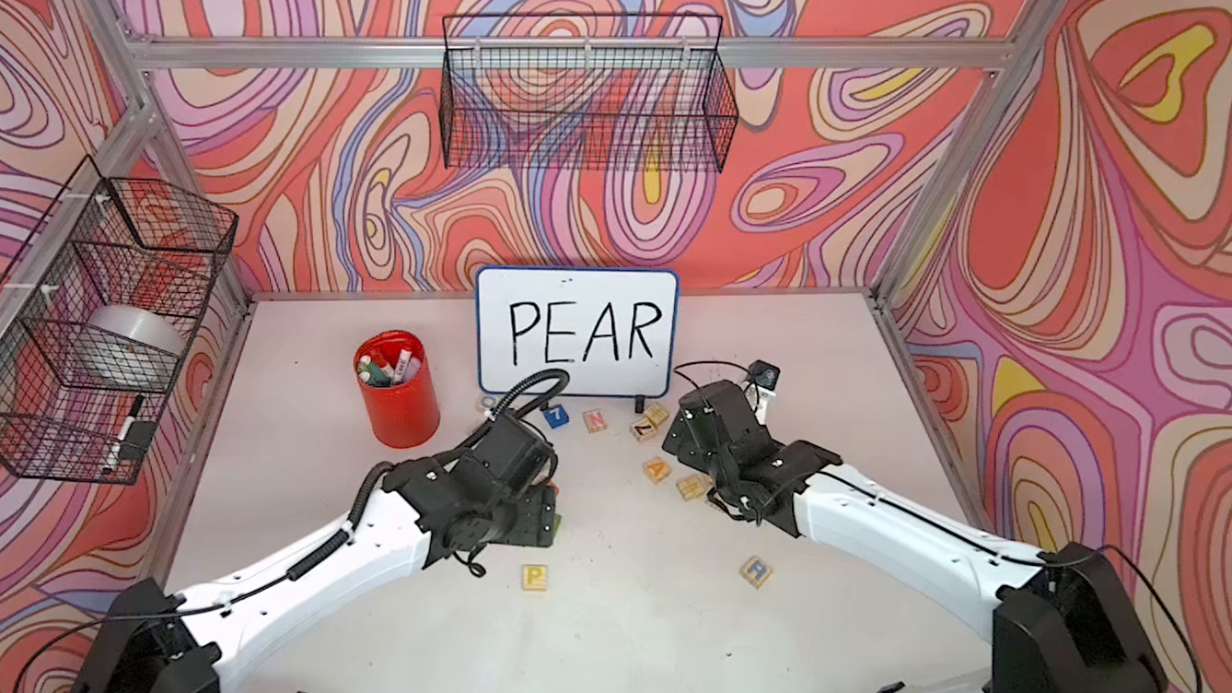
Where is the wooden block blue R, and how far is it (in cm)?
(756, 570), 89.4 cm
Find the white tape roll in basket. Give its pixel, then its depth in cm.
(122, 345), 70.6 cm
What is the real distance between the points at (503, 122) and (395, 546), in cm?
71.0
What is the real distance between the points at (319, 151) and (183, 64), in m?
0.209
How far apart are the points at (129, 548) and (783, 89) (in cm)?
113.2
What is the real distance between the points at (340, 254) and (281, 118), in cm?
26.2
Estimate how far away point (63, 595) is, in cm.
80.0
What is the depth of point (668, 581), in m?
0.890
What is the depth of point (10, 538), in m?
0.725
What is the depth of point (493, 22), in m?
0.913
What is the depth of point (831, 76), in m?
0.973
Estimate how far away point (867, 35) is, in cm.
92.8
